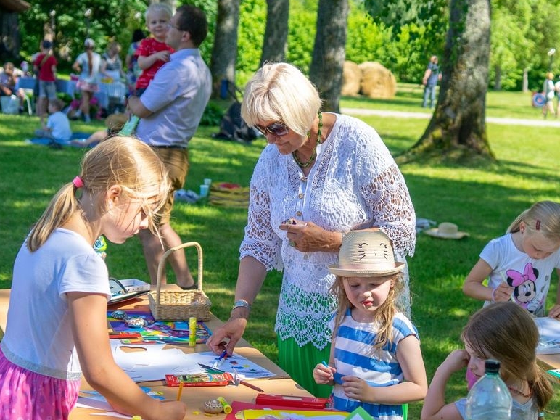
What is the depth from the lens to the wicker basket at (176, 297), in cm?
377.9
